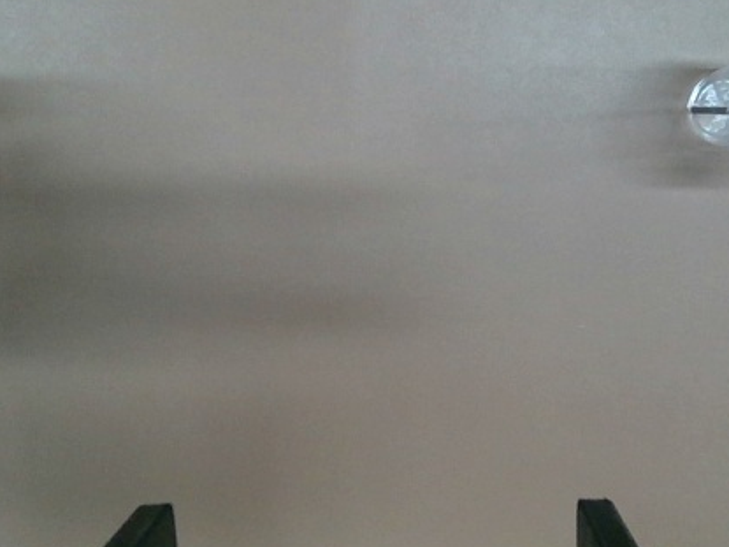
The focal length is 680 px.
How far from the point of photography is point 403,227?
0.595 meters

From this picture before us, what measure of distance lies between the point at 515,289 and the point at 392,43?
23.6 centimetres

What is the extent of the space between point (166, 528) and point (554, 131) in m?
0.488

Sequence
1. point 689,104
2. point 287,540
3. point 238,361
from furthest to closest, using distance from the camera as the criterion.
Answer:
1. point 287,540
2. point 238,361
3. point 689,104

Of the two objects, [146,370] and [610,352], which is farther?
[146,370]

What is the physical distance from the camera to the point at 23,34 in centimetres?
59.4

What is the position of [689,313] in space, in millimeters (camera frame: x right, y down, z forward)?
(290, 36, 584)

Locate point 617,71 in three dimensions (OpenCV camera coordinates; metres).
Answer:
(0.208, -0.167, 0.542)

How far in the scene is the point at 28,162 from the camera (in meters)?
0.622

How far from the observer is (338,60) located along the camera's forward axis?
0.567 meters

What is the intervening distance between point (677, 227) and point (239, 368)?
1.359ft

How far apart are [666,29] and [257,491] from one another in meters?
0.560

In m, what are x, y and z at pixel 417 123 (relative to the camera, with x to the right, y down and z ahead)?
(0.045, -0.126, 0.572)

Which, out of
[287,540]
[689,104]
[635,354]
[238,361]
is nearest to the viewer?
[689,104]

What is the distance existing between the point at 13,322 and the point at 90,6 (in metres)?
0.298

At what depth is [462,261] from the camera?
59.7 centimetres

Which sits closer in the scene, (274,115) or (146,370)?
(274,115)

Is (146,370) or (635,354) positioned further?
(146,370)

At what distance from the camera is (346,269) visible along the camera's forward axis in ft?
2.005

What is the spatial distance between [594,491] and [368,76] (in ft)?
1.436

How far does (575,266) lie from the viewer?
0.585m

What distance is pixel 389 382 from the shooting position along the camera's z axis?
0.633m

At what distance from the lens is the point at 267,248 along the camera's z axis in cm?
61.5
